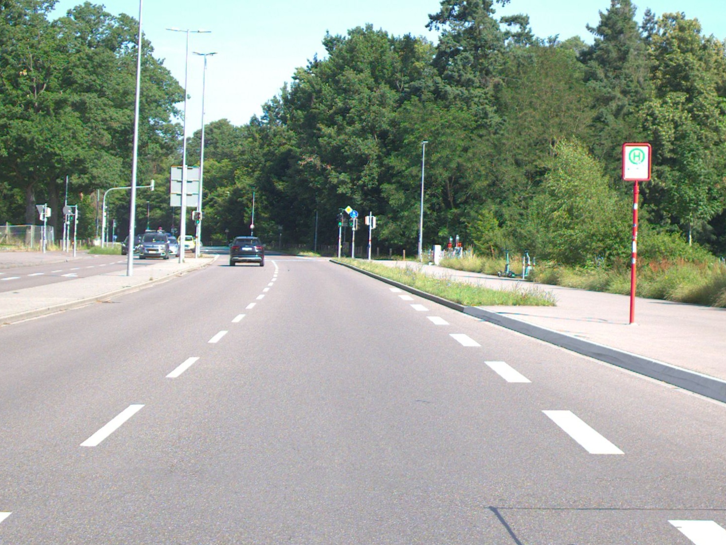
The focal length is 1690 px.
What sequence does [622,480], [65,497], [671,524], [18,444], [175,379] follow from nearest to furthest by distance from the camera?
[671,524]
[65,497]
[622,480]
[18,444]
[175,379]

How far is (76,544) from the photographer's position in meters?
8.61

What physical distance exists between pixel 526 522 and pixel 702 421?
18.8ft

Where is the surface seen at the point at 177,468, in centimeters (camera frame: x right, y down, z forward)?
(-123, 129, 1127)

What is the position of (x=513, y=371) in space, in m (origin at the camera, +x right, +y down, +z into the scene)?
(1.77, 1.16, 19.93)

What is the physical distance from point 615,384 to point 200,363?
5.02 m

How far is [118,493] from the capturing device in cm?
1030

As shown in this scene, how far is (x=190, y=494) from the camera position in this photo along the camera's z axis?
10.2m

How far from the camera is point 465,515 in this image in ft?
31.6

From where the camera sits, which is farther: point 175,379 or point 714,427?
point 175,379

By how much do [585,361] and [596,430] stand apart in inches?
307

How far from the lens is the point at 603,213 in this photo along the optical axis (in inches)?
2570

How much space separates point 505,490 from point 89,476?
2.67 m

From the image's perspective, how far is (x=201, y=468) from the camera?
448 inches

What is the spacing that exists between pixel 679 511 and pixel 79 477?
3758 mm

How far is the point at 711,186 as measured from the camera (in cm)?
6059

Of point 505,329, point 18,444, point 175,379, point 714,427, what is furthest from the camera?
point 505,329

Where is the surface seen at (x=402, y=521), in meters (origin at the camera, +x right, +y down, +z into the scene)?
(0.21, 1.35, 9.26)

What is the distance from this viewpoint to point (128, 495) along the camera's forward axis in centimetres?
1015

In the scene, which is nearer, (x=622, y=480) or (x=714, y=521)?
(x=714, y=521)

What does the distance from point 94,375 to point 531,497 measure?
9.17 meters

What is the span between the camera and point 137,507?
9.64m

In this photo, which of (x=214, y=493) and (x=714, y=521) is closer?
(x=714, y=521)
